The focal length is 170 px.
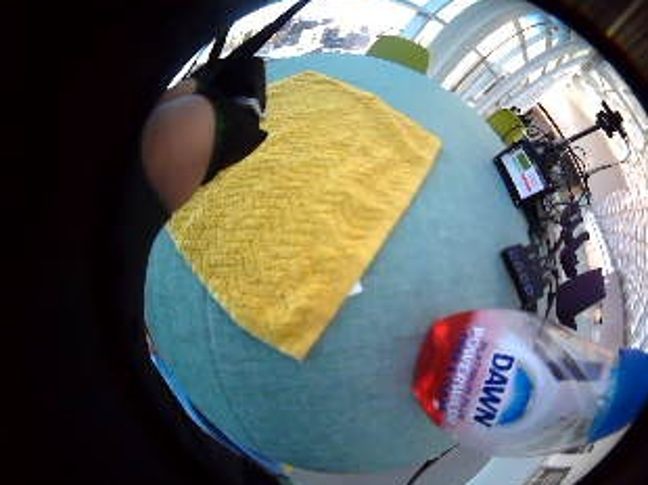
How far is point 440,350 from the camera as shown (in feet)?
0.304

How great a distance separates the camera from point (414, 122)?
0.190 meters

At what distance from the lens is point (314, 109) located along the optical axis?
0.584ft

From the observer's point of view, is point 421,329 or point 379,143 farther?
point 379,143

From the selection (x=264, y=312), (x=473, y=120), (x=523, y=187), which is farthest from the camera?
(x=473, y=120)

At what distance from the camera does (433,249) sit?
0.142 meters

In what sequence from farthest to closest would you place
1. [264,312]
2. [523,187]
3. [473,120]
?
[473,120], [523,187], [264,312]

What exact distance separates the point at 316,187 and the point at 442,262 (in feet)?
0.455

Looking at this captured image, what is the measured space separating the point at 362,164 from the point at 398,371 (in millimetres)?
197

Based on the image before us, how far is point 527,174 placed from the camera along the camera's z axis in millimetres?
141

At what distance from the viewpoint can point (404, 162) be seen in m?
0.163

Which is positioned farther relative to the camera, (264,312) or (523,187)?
(523,187)

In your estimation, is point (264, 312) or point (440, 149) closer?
point (264, 312)

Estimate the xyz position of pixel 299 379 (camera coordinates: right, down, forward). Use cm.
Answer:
(-2.8, 10.1, 10.5)

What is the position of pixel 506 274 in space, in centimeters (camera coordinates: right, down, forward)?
(23.2, 4.5, 12.8)

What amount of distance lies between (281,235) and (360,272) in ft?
0.220

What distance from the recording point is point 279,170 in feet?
0.481

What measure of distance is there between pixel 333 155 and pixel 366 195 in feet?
0.177

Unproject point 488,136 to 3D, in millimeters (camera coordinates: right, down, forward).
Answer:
(394, -296, 239)

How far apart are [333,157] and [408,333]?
6.93 inches

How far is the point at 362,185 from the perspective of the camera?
0.150 meters

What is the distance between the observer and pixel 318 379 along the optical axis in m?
0.106

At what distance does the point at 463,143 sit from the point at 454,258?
226 mm
